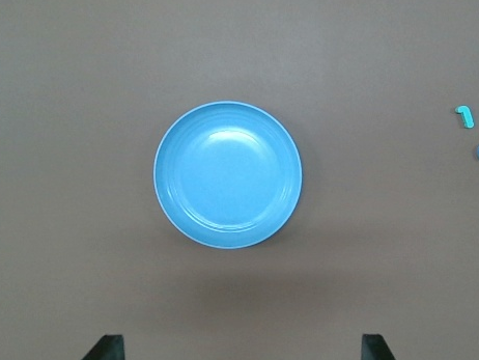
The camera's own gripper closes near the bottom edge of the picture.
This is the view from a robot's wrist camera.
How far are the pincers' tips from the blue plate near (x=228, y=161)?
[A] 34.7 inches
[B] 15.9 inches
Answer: B
